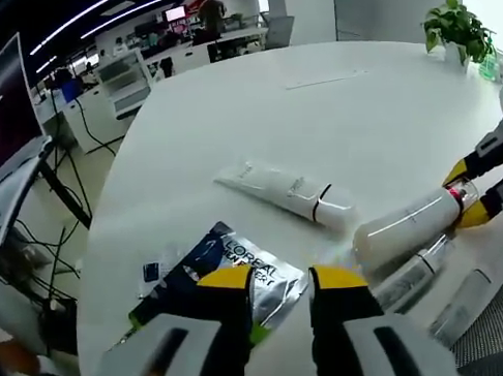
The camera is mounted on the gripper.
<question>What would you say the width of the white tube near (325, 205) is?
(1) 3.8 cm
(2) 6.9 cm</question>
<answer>(1) 3.8 cm</answer>
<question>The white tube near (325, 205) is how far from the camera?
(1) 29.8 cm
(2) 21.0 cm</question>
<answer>(2) 21.0 cm</answer>
